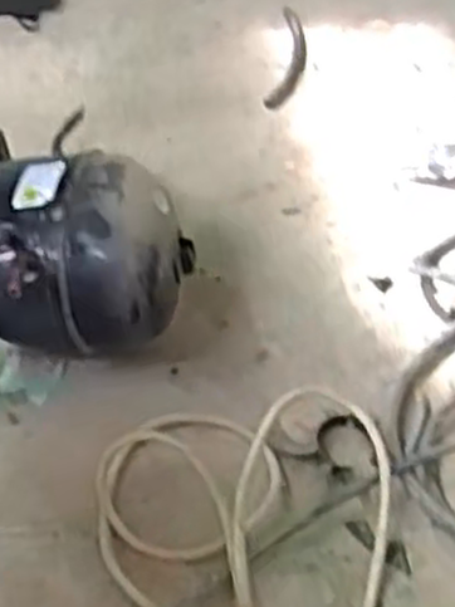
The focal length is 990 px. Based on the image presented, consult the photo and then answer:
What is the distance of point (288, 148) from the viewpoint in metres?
0.876

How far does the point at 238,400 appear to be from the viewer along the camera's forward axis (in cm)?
70.1

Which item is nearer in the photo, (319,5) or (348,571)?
(348,571)

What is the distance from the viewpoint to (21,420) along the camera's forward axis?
0.695 metres

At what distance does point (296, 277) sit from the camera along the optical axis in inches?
30.72

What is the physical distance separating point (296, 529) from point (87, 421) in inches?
6.38

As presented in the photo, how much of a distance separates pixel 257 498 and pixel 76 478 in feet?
0.391

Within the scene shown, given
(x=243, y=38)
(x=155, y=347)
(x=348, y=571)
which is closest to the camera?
(x=348, y=571)

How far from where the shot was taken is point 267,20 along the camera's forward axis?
1006 mm

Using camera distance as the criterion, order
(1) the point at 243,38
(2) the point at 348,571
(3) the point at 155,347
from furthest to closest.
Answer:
(1) the point at 243,38 > (3) the point at 155,347 > (2) the point at 348,571

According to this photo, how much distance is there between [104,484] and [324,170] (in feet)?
1.167

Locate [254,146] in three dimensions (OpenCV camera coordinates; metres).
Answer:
(0.023, -0.140, 0.878)

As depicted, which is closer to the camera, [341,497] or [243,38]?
[341,497]

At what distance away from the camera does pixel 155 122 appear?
2.998ft

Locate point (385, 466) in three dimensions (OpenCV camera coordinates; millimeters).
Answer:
(99, 103, 644)

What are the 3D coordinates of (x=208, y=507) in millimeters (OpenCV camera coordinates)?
(-13, 128, 634)

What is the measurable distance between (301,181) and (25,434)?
1.060 feet

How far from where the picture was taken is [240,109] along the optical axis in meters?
0.909

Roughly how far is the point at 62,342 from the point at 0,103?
341mm

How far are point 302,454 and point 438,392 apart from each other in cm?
10.5

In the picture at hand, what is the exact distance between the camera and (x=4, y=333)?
70.1 cm

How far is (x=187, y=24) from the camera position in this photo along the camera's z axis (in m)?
1.008

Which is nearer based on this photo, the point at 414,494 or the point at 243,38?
the point at 414,494
